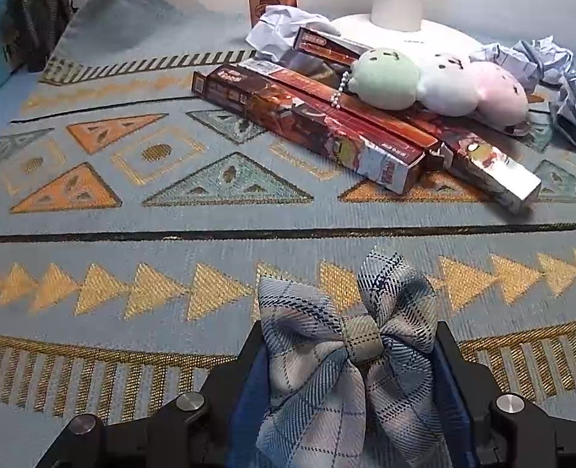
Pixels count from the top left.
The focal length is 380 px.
> Does the gap between the lens and the three-ball plush at (437,82) exceed 0.28m? Reply YES or NO.
NO
> What's the camera depth reading for the plaid bow at (346,370), in m?
0.105m
> I want to know how far pixel (232,73) is from the camera. (Unit: m)
0.238m
> Report the depth value at pixel (575,146). (Unit: m)
0.221m
> Give the depth of pixel (145,426) relative to the camera. (Unit: m)
0.077m
> Not the pixel distance, the real one: how far is the three-ball plush at (437,82) from the plaid bow at (346,370), in m?
0.163m
> What is the distance between the camera and pixel (340,144), in m?
0.193m
